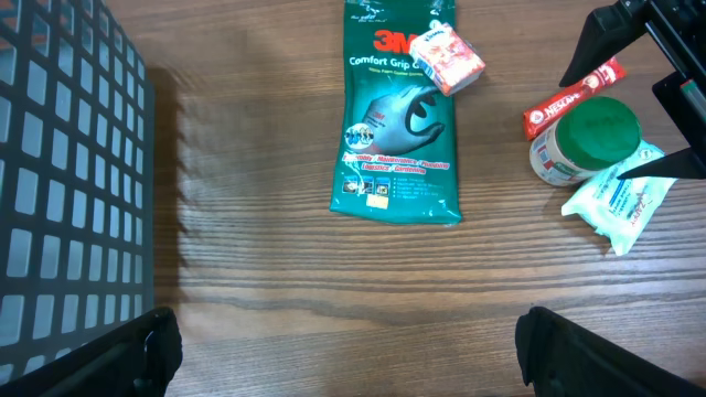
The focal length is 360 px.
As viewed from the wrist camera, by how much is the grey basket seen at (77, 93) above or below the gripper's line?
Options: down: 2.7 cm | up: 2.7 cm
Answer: up: 2.7 cm
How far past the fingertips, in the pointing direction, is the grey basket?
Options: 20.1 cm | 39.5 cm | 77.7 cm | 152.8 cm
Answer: 20.1 cm
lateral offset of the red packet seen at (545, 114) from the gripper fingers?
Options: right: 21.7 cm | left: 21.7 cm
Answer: right: 21.7 cm
